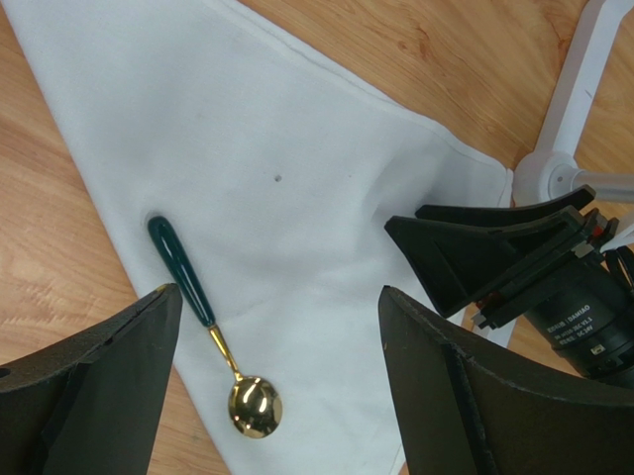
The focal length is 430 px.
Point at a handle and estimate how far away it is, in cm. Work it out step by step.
Location: (165, 239)
Edges: (153, 218), (212, 324)
Apparent size = √((212 − 153)² + (324 − 218)²) = 121 px
Real size ≈ 8.6 cm
Depth = focal length × real size ÷ apparent size = 430 × 8.6 ÷ 121 = 30.6 cm
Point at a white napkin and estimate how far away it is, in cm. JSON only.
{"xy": [230, 136], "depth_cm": 29.3}
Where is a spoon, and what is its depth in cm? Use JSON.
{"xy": [253, 396], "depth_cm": 32.8}
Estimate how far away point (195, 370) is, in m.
0.31
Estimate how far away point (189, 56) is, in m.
0.28
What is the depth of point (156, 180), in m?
0.28
